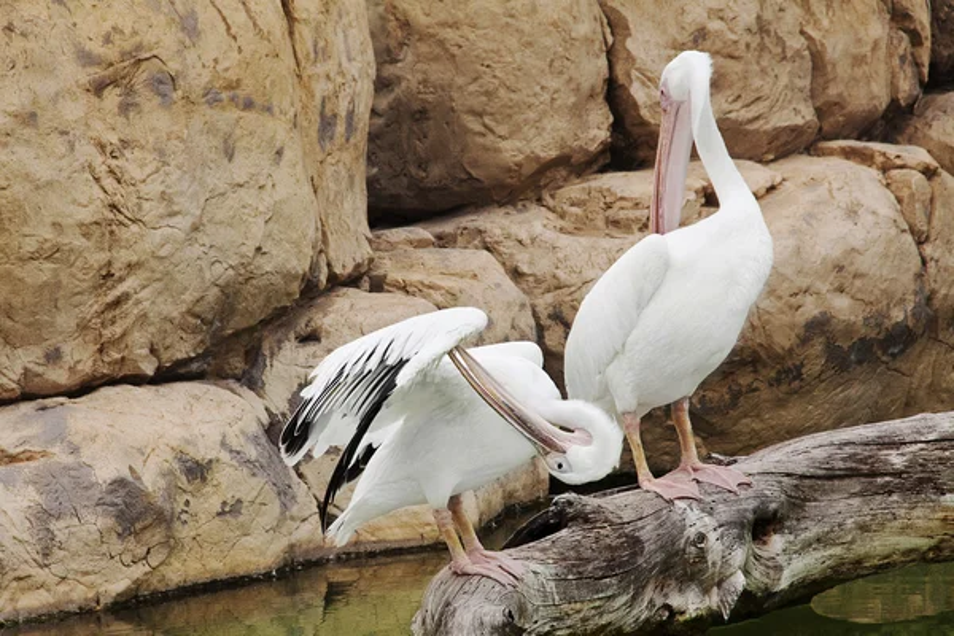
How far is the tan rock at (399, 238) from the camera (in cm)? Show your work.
Edge pixels: (370, 242), (434, 237)
Physical size ≈ 36.1 cm
Size in the image = √((434 − 370)² + (242 − 237)²) = 64 px
Focal length ≈ 3210 px
Depth = focal length × physical size ÷ size in the image = 3210 × 36.1 ÷ 64 = 1810.6 cm
